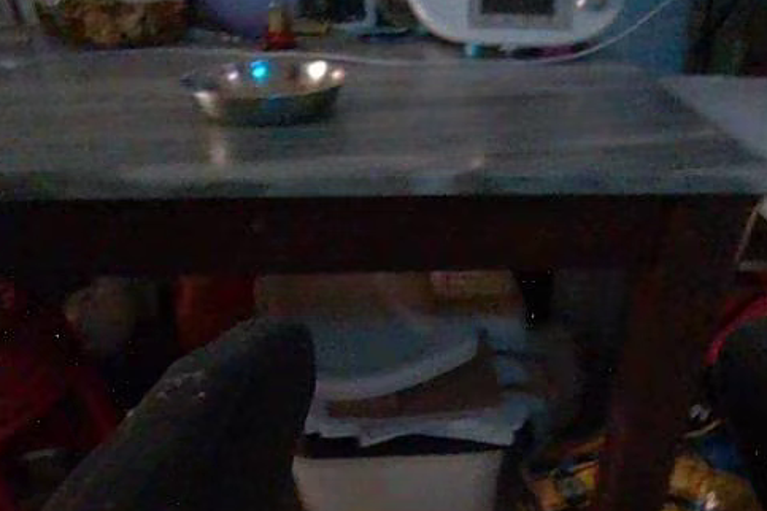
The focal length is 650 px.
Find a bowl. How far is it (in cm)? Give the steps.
Pixel: (283, 97)
Edges: (191, 92), (339, 92)
Span in pixels = 339 - 191 = 148 px
Physical span: about 11.5 cm
Depth = focal length * physical span / span in pixels = 650 * 11.5 / 148 = 50.5 cm
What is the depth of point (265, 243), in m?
0.441
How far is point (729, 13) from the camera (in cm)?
89.4
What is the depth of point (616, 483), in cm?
65.1
